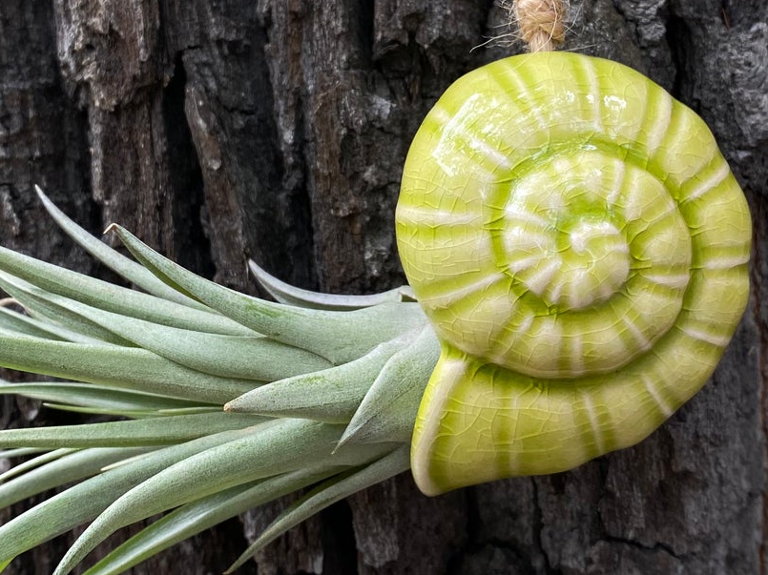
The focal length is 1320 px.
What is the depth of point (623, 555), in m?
0.225
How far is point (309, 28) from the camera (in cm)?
22.9
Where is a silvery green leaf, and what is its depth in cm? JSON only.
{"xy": [208, 478], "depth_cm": 19.6}
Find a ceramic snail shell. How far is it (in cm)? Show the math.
Position in the image: (562, 264)
Edges: (522, 474), (603, 62)
Size in pixels = √((603 − 522)² + (474 − 62)²) = 420 px
Real size ≈ 6.0 cm
Distance from the camera = focal length × real size / size in pixels = 1320 × 6.0 / 420 = 18.9 cm
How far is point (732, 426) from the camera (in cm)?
22.5
